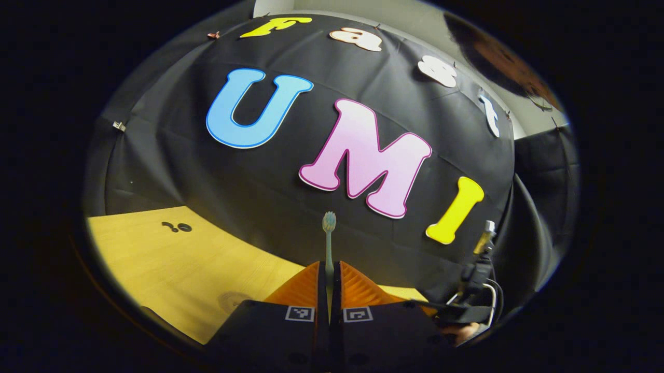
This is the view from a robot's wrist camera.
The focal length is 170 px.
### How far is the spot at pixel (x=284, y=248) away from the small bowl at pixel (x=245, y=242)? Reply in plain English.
I don't see the small bowl anywhere in the frame.

